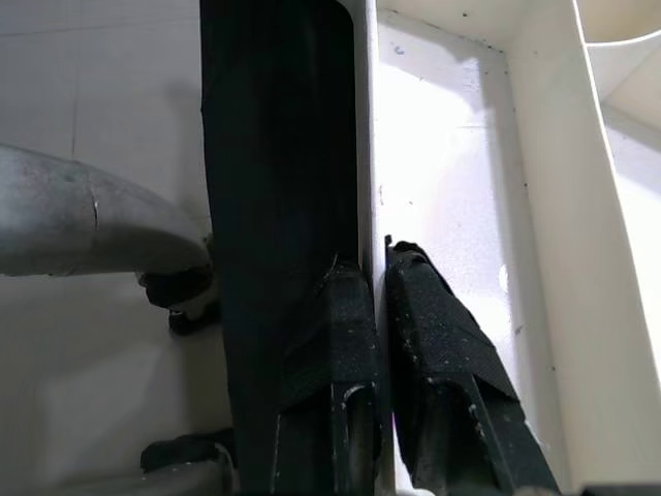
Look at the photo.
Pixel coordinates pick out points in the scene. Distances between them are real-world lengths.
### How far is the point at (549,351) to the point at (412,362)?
10.9 centimeters

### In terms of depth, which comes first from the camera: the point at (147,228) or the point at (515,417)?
the point at (515,417)

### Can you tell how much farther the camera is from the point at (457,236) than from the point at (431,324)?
8.2 centimeters

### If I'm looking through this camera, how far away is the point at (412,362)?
6.4 centimeters

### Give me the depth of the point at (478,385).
6.2 centimeters

